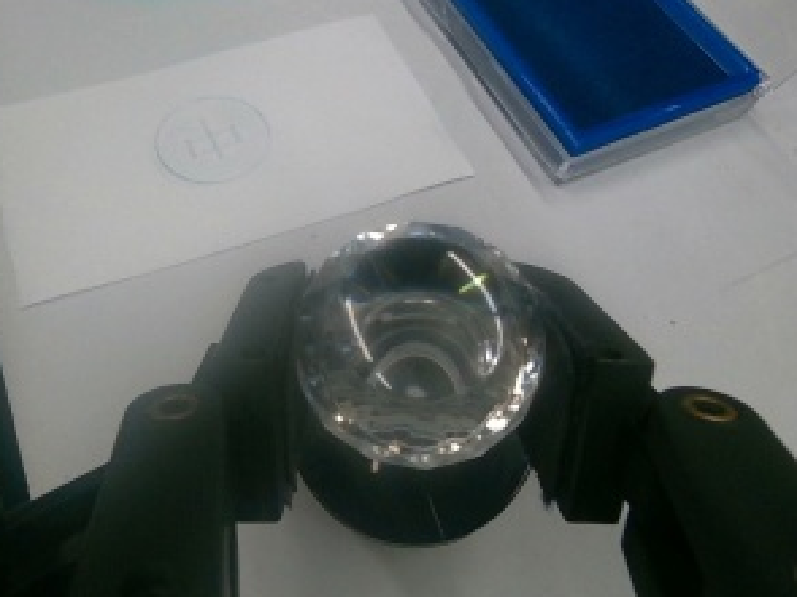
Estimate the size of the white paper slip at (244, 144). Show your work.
True size ≈ 14.8 cm
Edge pixels: (4, 209), (424, 97)
Apparent size = sqrt((424 - 4)^2 + (209 - 97)^2) = 435 px
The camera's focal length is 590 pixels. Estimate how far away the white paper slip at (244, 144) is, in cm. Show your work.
Depth = focal length * true size / apparent size = 590 * 14.8 / 435 = 20.1 cm
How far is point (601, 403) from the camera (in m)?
0.076
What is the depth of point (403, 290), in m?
0.094
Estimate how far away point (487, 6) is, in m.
0.220
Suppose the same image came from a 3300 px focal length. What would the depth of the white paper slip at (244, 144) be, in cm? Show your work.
Depth = focal length * true size / apparent size = 3300 * 14.8 / 435 = 112.3 cm
